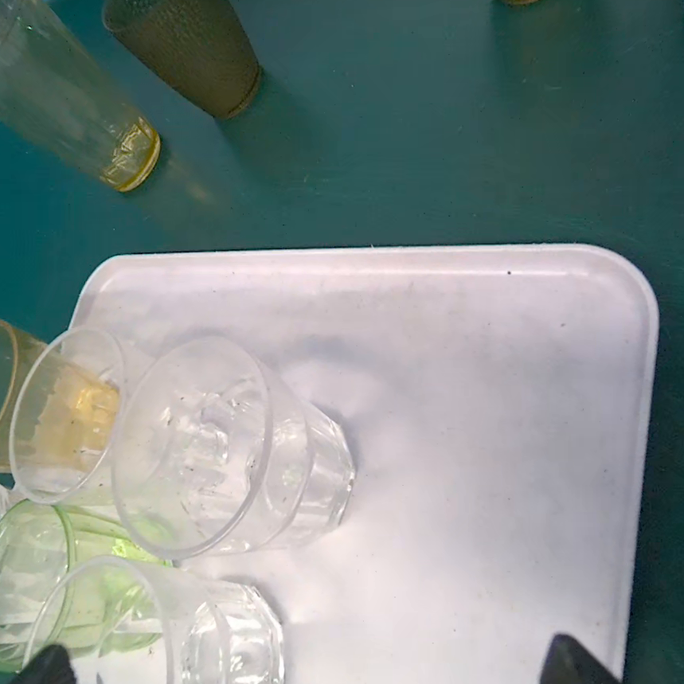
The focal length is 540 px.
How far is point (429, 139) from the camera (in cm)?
31.4
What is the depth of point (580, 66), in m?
0.278
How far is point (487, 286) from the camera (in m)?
0.265
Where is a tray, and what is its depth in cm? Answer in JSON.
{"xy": [474, 357], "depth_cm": 25.8}
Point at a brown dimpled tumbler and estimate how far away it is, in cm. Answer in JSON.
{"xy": [171, 15], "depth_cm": 33.8}
